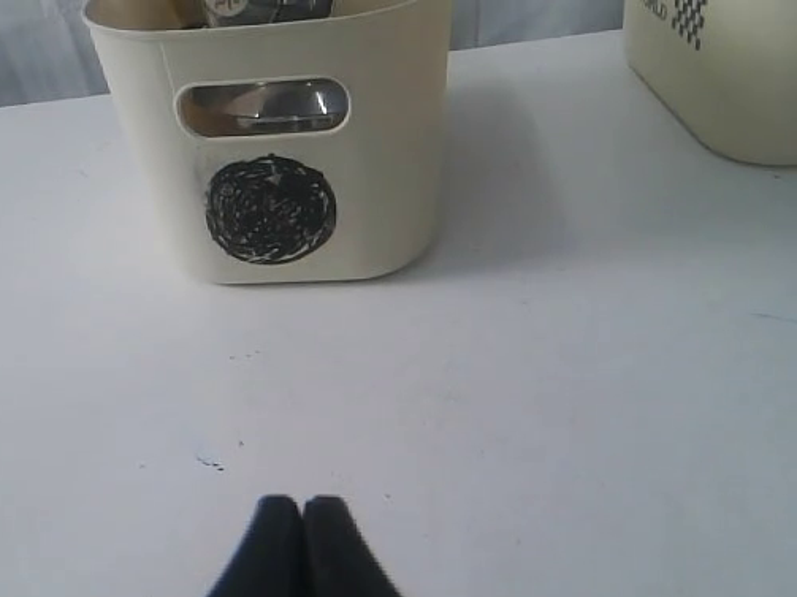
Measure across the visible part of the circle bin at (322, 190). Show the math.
Physical span: about 15.5 cm
Edge pixels: (130, 141), (442, 141)
Span in pixels = 442 - 130 = 312 px
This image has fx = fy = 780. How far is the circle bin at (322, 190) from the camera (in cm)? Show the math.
Depth = focal length * physical span / span in pixels = 780 * 15.5 / 312 = 38.8 cm
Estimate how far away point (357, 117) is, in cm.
35.3
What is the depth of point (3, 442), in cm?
35.9
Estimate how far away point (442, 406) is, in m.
0.34
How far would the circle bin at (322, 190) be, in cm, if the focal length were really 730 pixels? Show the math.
Depth = focal length * physical span / span in pixels = 730 * 15.5 / 312 = 36.3 cm
